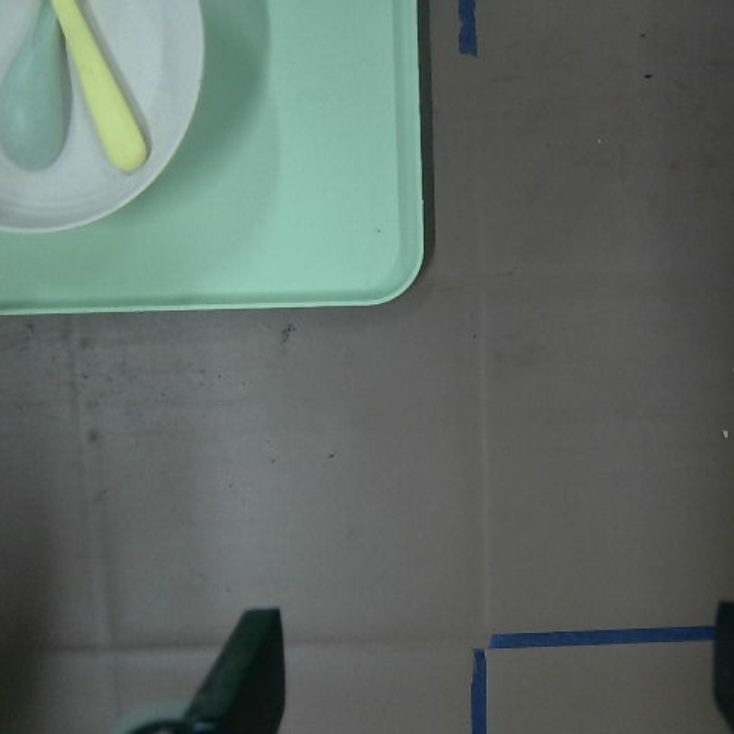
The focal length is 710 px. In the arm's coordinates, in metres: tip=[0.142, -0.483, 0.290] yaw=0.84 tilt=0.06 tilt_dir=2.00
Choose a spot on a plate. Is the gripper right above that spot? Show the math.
Plate: pixel (152, 38)
Where the gripper would land: (451, 432)
Gap right in the picture: about -0.172 m
Gap up in the picture: about 0.240 m
Picture right, in the arm's axes = (cos(yaw), sin(yaw)) = (cos(0.84), sin(0.84)) = (0.667, 0.745)
Picture up, in the arm's axes = (-sin(yaw), cos(yaw)) = (-0.745, 0.667)
Move = gap right * picture right + gap up * picture up = -0.172 * (0.667, 0.745) + 0.240 * (-0.745, 0.667) = (-0.294, 0.032) m
Target = tip + move = (0.142, -0.483) + (-0.294, 0.032) = (-0.152, -0.451) m
Length of the move = sqrt((-0.294)^2 + 0.032^2) = 0.296 m
Lined up (within 0.02 m)? 0.296 >= 0.02, so no
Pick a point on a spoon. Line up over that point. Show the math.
Spoon: pixel (35, 92)
Where the gripper would land: (451, 432)
Gap right in the picture: about -0.243 m
Gap up in the picture: about 0.211 m
Picture right, in the arm's axes = (cos(yaw), sin(yaw)) = (cos(0.84), sin(0.84)) = (0.667, 0.745)
Picture up, in the arm's axes = (-sin(yaw), cos(yaw)) = (-0.745, 0.667)
Move = gap right * picture right + gap up * picture up = -0.243 * (0.667, 0.745) + 0.211 * (-0.745, 0.667) = (-0.319, -0.040) m
Target = tip + move = (0.142, -0.483) + (-0.319, -0.040) = (-0.177, -0.523) m
Length of the move = sqrt((-0.319)^2 + (-0.040)^2) = 0.321 m
Lined up already (within 0.02 m)? 0.321 >= 0.02, so no
